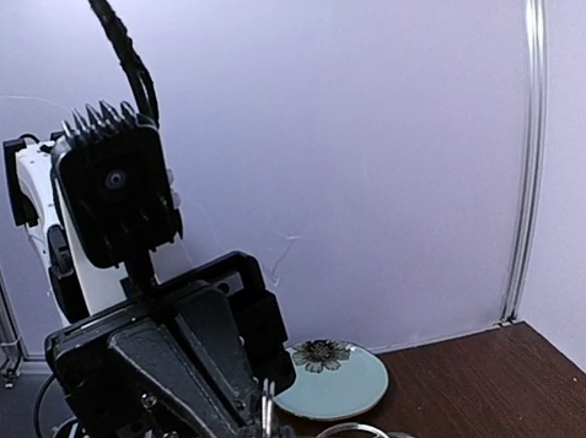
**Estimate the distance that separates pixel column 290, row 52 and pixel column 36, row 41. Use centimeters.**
39.9 cm

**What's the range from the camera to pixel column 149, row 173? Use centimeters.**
13.6 cm

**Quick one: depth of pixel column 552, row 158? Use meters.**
0.686 m

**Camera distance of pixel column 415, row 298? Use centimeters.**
77.1 cm

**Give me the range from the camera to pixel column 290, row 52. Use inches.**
23.8 in

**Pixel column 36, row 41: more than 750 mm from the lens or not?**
no

